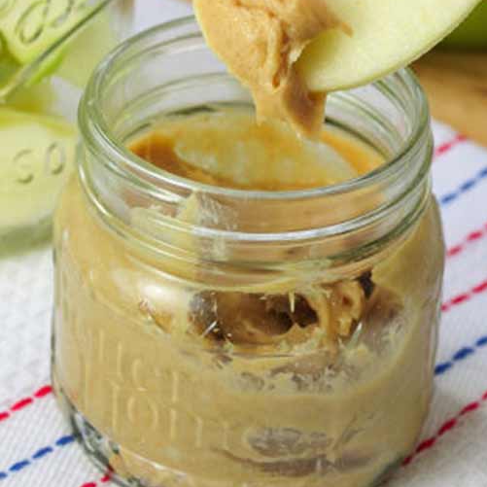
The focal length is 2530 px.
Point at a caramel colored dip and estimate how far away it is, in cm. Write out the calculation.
Position in the image: (246, 335)
Endpoints: (56, 216), (415, 440)
Span in pixels = sqrt((415 - 56)^2 + (440 - 216)^2) = 423 px
Physical span ≈ 8.3 cm
Depth = focal length * physical span / span in pixels = 2530 * 8.3 / 423 = 49.6 cm
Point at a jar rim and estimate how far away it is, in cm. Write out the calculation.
Position in the image: (184, 186)
Endpoints: (79, 116), (423, 177)
Span in pixels = sqrt((423 - 79)^2 + (177 - 116)^2) = 349 px
Physical span ≈ 6.7 cm
Depth = focal length * physical span / span in pixels = 2530 * 6.7 / 349 = 48.6 cm
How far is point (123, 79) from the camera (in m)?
0.52
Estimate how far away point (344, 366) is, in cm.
48.7
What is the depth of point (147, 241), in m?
0.49
